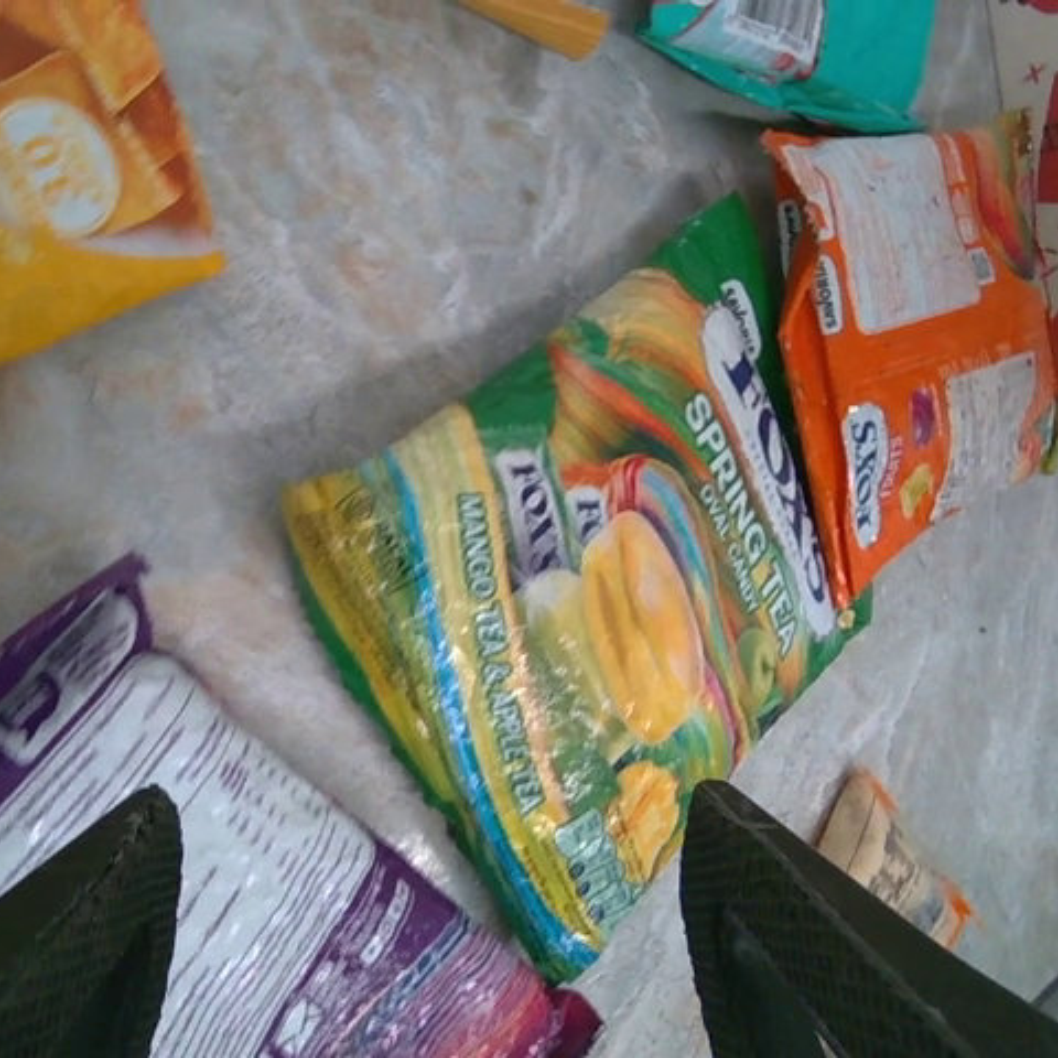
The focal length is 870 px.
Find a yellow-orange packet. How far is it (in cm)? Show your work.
Pixel: (915, 331)
Endpoints: (892, 138), (940, 518)
Apparent size = √((940 − 892)² + (518 − 138)²) = 383 px
True size ≈ 11.9 cm
Distance = focal length × true size / apparent size = 870 × 11.9 / 383 = 27.0 cm
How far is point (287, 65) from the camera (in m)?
0.179
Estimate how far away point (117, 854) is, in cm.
7.7
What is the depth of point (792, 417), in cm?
25.0
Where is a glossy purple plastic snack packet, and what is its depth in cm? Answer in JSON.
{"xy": [318, 948], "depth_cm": 15.4}
